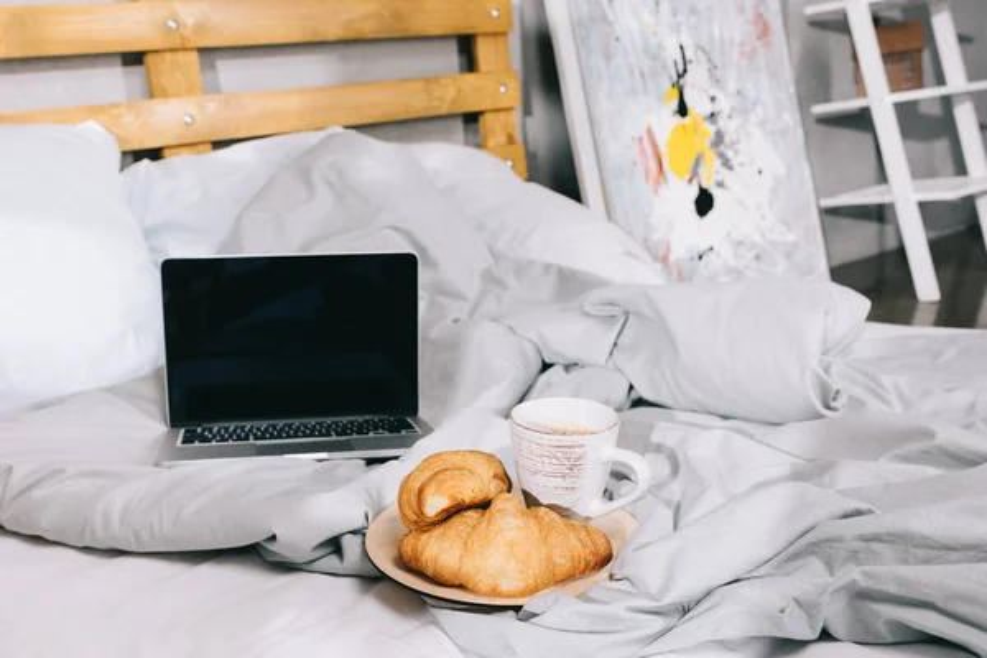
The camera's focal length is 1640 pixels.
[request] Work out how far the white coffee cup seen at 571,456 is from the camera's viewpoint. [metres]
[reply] around 1.462 metres
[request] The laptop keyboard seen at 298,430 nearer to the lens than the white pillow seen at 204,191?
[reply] yes
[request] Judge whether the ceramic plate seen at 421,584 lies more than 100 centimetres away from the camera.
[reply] yes
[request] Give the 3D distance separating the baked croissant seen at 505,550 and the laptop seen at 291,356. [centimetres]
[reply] around 55.7 centimetres
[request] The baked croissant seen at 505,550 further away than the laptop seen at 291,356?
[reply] no
